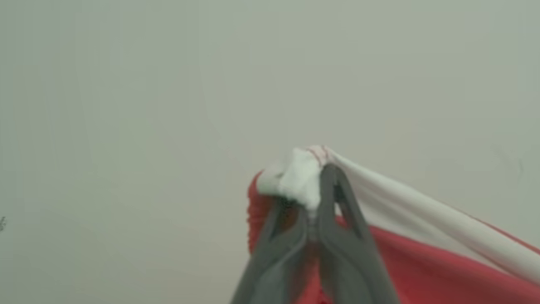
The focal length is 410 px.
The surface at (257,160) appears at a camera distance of 12.3 inches.
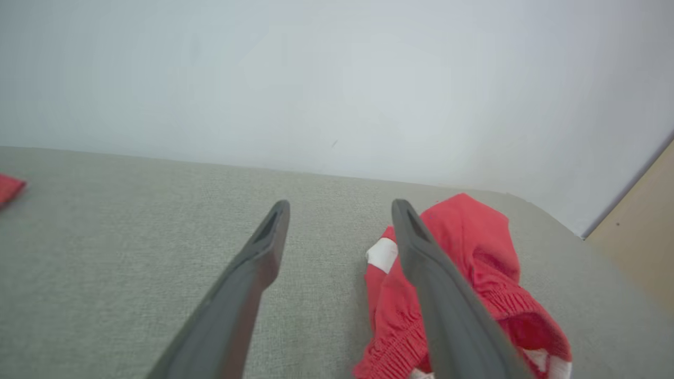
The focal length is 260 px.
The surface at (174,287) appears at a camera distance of 7.6 inches.
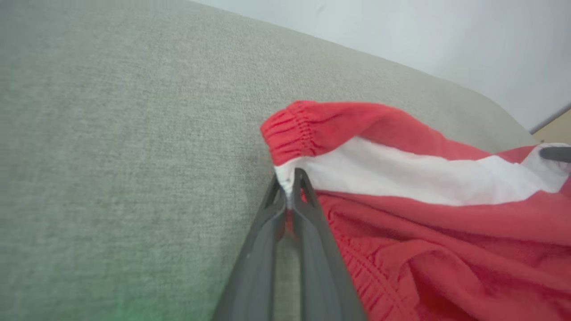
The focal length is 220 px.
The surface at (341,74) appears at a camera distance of 9.2 inches.
